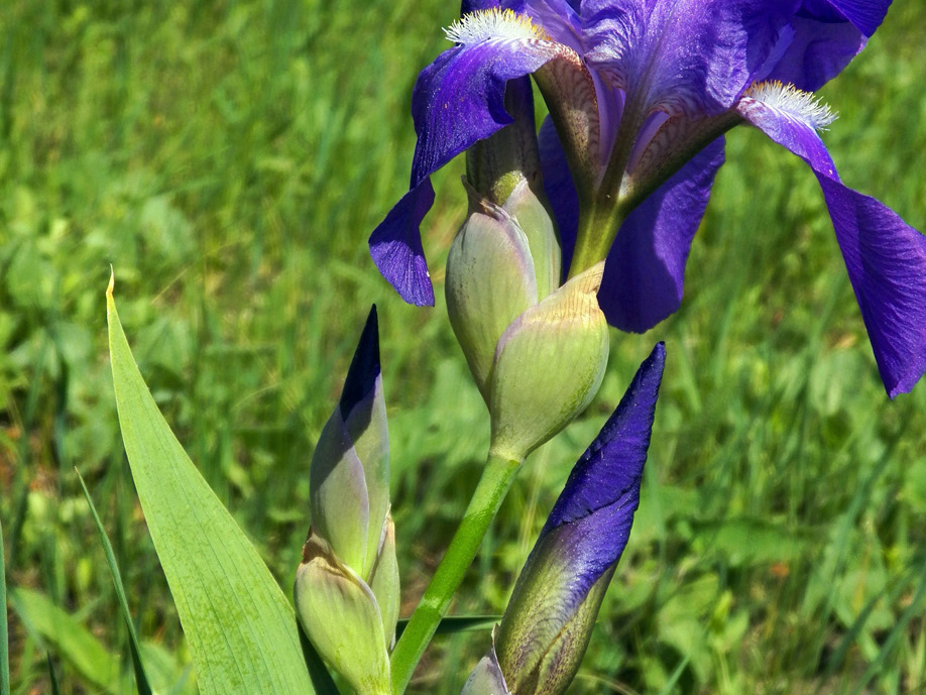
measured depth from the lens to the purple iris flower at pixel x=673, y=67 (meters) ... 0.344
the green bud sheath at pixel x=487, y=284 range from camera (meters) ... 0.333
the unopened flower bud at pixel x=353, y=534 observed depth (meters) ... 0.340
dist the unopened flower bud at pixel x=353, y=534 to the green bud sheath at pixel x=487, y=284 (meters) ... 0.050
